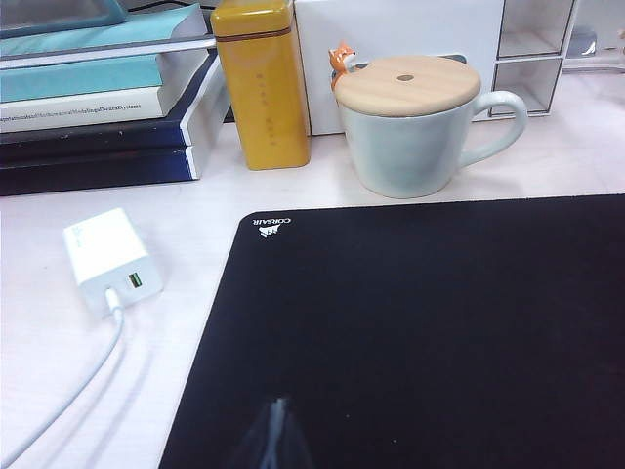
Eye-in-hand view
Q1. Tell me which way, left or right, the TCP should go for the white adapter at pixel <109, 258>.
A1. left

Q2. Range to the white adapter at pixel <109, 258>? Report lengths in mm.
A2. 277

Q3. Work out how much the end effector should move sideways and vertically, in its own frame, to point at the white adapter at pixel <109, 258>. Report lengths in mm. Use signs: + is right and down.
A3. (-124, 76)

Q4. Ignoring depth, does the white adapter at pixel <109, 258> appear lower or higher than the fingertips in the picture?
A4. higher

